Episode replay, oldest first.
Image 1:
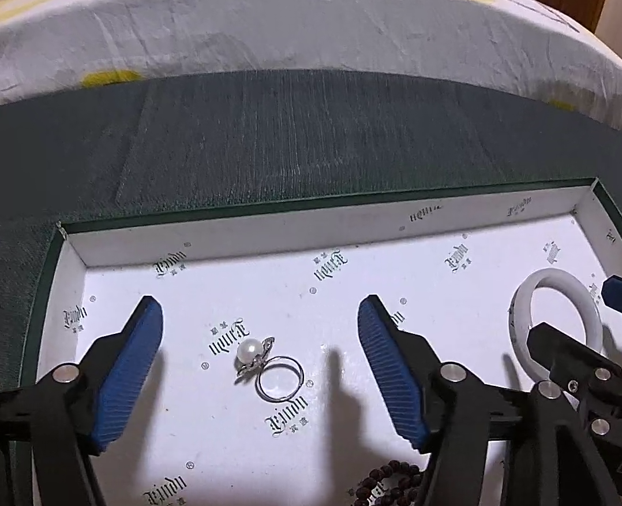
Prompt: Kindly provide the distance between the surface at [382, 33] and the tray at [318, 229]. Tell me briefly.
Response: Somewhere around 25.8 cm.

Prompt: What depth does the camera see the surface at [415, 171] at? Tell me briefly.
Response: The surface at [415, 171] sits about 24.4 cm away.

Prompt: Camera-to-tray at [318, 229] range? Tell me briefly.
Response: Estimated at 16.5 cm.

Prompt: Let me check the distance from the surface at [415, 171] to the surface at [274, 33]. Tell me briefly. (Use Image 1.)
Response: I get 19.4 cm.

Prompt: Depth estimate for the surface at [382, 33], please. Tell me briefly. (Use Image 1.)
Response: Approximately 30.3 cm.

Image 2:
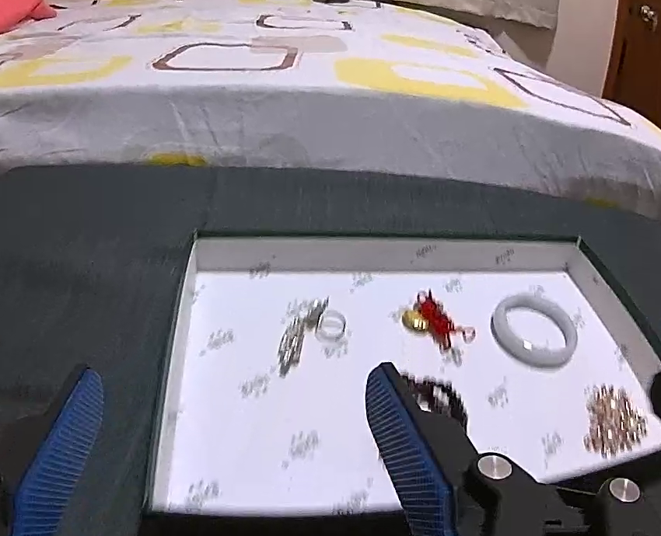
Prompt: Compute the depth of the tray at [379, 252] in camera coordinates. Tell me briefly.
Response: The tray at [379, 252] sits about 35.9 cm away.

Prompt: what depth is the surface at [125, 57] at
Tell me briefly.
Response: It's roughly 67.7 cm from the lens.

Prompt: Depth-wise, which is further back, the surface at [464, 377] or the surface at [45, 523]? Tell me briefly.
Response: It would be the surface at [464, 377].

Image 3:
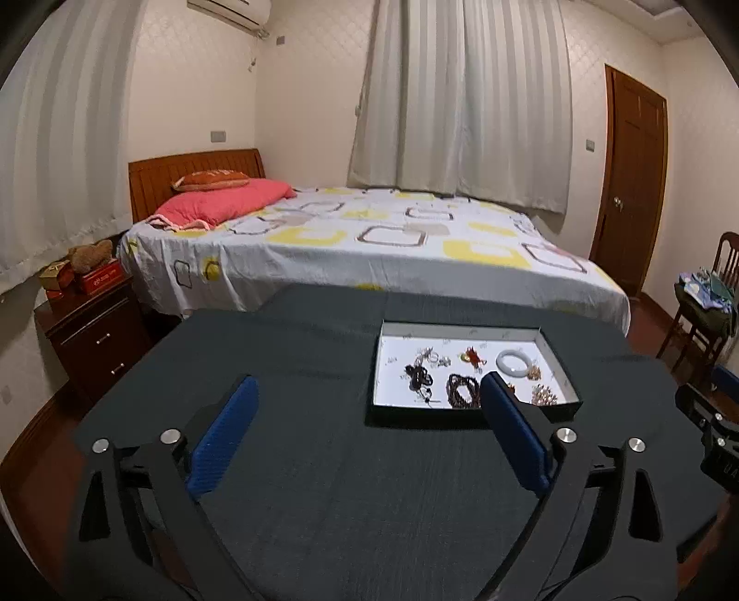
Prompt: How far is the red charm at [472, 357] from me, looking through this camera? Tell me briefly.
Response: Looks like 47.7 cm.

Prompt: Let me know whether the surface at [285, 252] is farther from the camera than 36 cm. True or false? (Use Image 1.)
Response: False

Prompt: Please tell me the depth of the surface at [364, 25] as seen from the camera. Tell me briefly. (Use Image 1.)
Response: Roughly 29.7 cm from the viewpoint.

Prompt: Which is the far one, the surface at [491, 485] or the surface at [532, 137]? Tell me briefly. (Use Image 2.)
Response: The surface at [532, 137] is more distant.

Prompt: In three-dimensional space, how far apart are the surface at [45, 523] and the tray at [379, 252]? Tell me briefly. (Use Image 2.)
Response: About 31.0 cm.

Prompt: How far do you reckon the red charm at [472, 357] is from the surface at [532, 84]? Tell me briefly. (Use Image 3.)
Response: 209.4 cm

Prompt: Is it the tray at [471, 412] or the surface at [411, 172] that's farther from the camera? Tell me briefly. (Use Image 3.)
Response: Looks like the surface at [411, 172].

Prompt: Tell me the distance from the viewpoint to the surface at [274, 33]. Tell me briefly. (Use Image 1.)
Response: It's about 29.6 cm away.

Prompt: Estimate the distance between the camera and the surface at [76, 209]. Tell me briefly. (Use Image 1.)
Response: Maybe 18.5 cm.

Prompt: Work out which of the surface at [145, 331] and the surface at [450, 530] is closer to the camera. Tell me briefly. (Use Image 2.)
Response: Going with the surface at [450, 530].

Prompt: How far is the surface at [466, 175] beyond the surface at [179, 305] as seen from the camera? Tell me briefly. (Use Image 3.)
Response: It's 87.2 cm deeper.

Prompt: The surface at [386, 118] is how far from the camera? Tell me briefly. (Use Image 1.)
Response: 27.6 cm or so.

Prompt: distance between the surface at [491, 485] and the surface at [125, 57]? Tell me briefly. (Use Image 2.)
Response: Around 79.7 cm, point to point.

